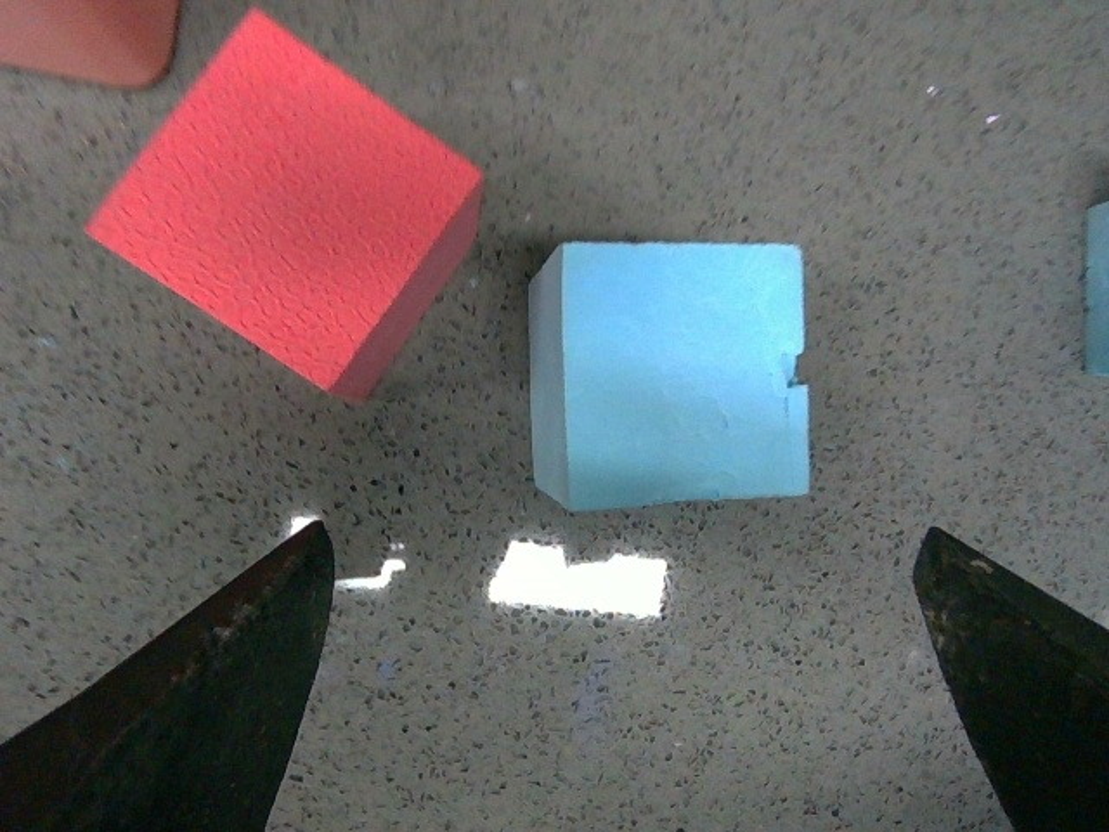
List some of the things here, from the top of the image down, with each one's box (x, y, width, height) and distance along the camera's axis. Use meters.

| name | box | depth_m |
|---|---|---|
| red foam cube | [87, 10, 395, 389] | 0.144 |
| blue foam cube | [1085, 203, 24, 173] | 0.241 |
| blue foam cube | [529, 243, 280, 268] | 0.158 |

